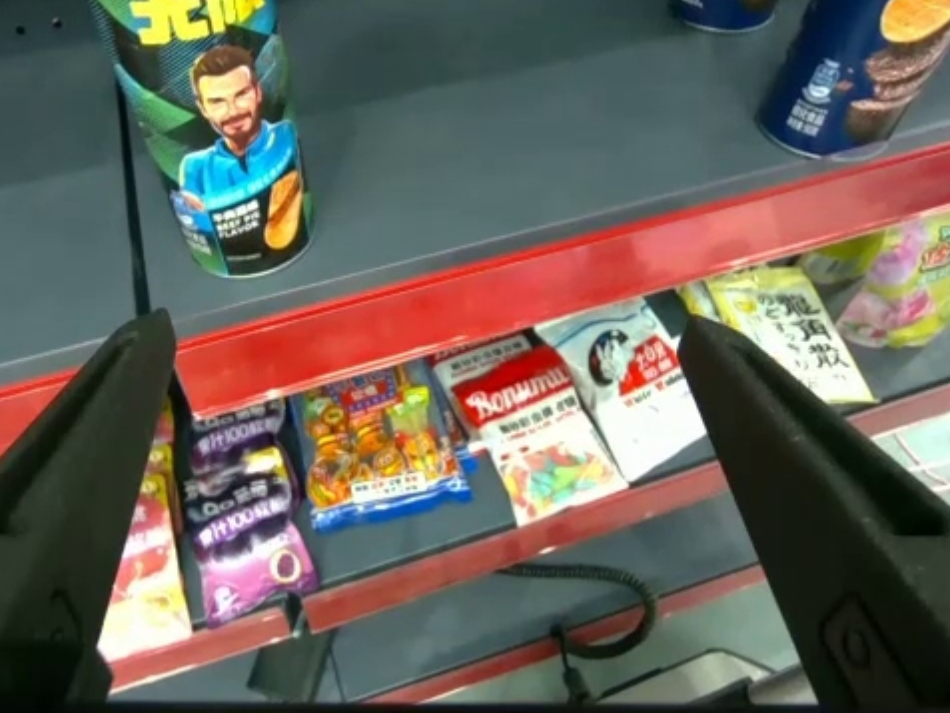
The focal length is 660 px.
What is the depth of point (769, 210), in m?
0.332
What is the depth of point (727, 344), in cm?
11.5
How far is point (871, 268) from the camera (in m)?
0.698
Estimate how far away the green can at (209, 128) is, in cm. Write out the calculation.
True span ~ 6.1 cm
Edges: (142, 142), (295, 111)
Span in pixels = sqrt((295 - 142)**2 + (142 - 111)**2) = 156 px
Distance = focal length * true span / span in pixels = 660 * 6.1 / 156 = 25.8 cm
